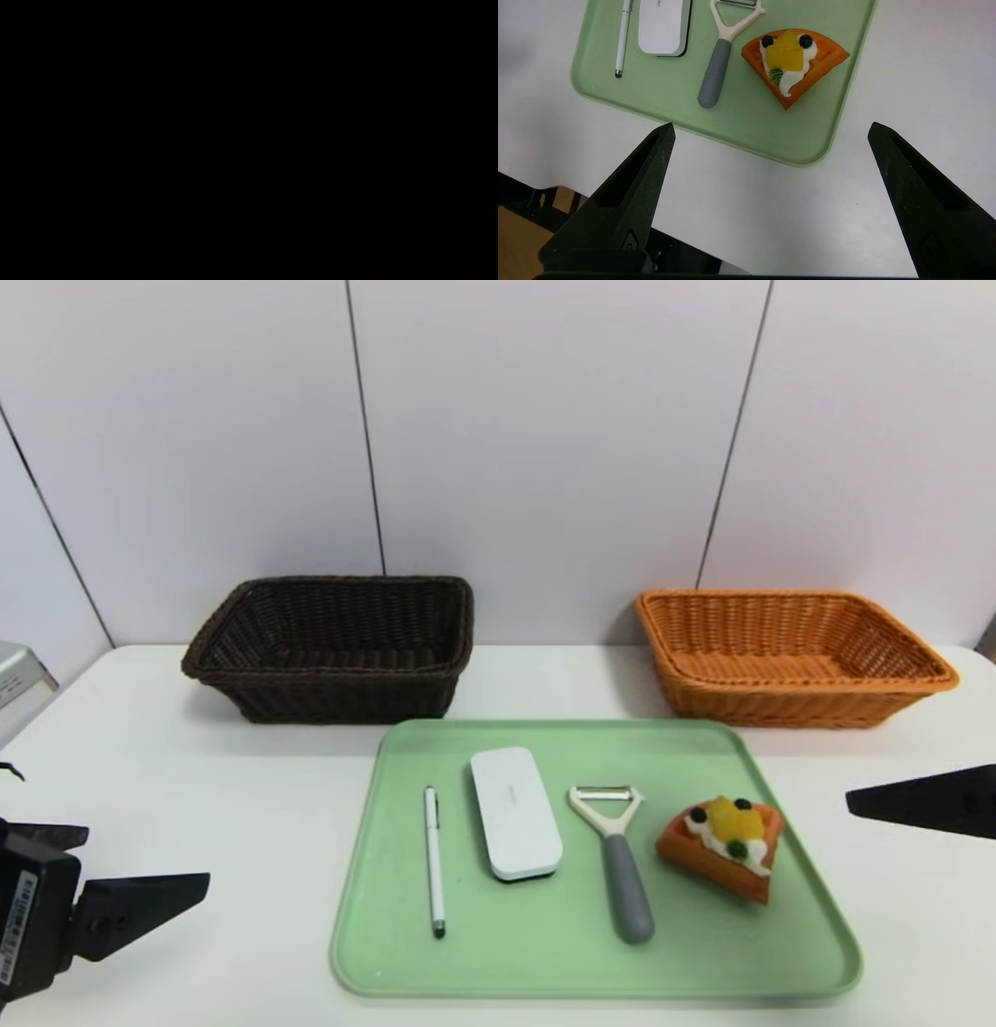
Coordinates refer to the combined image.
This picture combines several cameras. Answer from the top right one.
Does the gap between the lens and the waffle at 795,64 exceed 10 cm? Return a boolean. True
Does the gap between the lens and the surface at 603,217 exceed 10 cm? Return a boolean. False
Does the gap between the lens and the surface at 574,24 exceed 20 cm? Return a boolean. True
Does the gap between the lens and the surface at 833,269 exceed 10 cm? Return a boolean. True
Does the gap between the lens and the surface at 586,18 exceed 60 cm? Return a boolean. False
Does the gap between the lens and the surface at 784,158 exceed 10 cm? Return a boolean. True
